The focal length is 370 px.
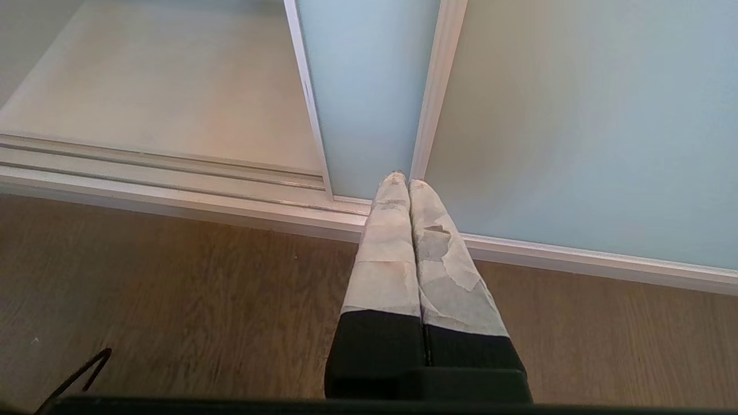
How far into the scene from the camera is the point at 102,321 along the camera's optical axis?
689 mm

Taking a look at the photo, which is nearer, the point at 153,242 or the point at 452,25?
the point at 452,25

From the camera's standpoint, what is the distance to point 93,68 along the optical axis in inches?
33.81

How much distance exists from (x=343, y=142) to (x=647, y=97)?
1.177 ft

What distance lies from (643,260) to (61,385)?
3.496 feet

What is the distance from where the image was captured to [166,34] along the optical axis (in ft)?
2.984

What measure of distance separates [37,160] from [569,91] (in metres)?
0.968

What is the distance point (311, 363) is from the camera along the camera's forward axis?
0.666 m

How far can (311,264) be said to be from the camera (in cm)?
74.6

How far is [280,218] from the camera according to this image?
0.724 metres

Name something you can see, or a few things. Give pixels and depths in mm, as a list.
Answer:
- sliding wardrobe door (369, 86): 430 mm
- wood floor (173, 300): 709 mm

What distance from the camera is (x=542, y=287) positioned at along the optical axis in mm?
734

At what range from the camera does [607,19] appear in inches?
11.18

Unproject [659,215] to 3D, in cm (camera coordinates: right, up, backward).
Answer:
(41.7, -1.1, -53.0)

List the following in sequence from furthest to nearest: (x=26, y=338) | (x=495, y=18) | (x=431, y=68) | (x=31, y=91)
(x=31, y=91), (x=26, y=338), (x=431, y=68), (x=495, y=18)

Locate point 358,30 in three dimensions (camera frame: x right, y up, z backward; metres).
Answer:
(-0.012, 0.173, -0.361)

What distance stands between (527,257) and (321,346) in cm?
42.8
